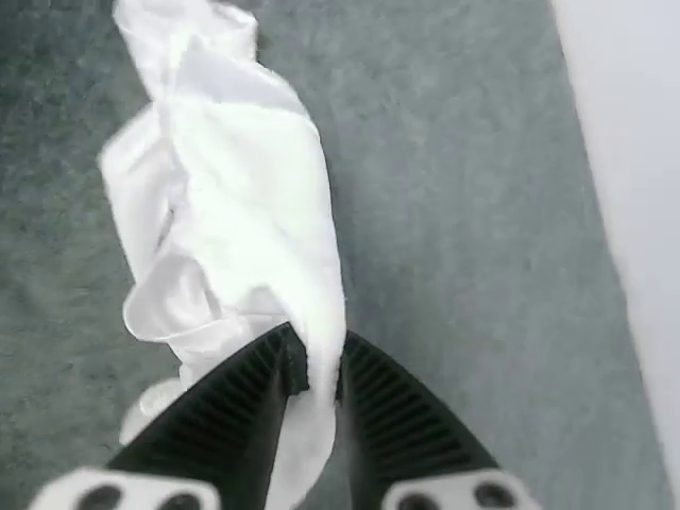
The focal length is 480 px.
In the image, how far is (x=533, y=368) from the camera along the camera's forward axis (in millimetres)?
398

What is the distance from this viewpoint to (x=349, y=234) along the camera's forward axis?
325 mm

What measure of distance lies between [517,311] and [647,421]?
20.1 cm

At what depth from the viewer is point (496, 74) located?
1.200ft

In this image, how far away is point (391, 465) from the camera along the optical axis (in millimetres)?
84

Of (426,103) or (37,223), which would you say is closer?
(37,223)

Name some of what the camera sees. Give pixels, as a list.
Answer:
- white shirt (243, 159)

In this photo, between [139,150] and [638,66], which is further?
[638,66]

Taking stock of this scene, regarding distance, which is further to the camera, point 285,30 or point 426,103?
point 426,103

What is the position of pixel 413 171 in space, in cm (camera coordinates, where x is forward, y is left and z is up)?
(34.2, -4.6, 6.0)

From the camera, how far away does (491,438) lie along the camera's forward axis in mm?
384

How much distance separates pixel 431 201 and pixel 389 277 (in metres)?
0.07

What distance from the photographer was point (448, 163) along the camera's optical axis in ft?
1.16

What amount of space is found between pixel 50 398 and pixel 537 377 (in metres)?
0.35

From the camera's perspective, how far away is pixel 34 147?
9.88 inches

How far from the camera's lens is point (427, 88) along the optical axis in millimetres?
342

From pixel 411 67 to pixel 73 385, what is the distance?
0.29m

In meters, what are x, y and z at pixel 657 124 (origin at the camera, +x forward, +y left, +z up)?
(0.371, -0.238, 0.101)
